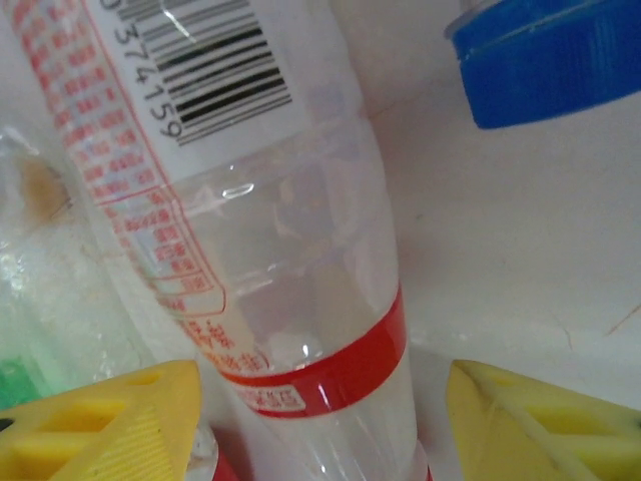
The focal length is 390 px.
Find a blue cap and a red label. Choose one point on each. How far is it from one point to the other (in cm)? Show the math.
Blue cap: at (539, 59), depth ≈ 5.7 cm
Red label: at (322, 388), depth ≈ 7.3 cm
Offset across the image ≈ 6.3 cm
Depth offset = 7.3 - 5.7 = 1.6 cm
Total distance = sqrt(offset across the image^2 + depth offset^2) = sqrt(6.3^2 + 1.6^2) = 6.5 cm
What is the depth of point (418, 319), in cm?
11.4
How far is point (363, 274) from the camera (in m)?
0.07
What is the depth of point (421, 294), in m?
0.11
